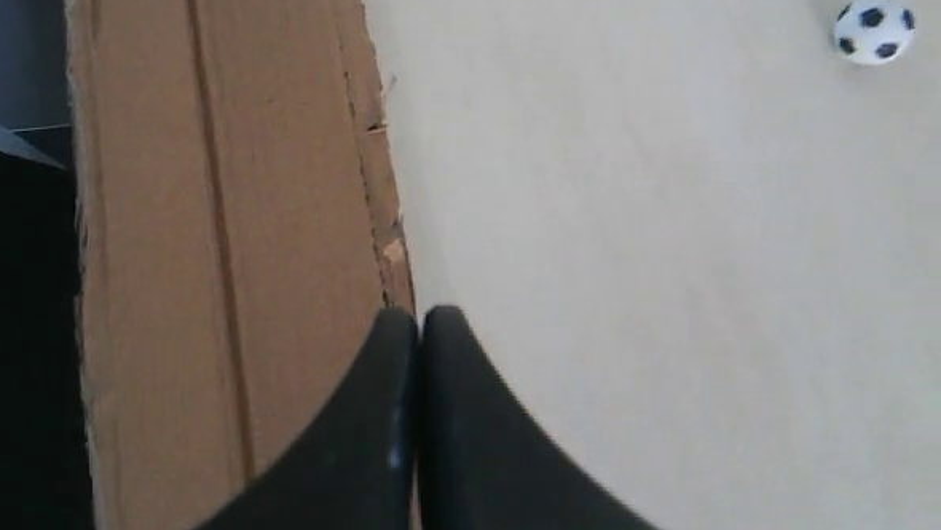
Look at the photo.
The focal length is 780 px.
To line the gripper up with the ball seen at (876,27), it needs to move ten inches right.
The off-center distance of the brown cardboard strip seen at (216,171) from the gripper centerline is three inches left.
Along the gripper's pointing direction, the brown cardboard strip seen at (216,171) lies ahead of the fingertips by seven inches.
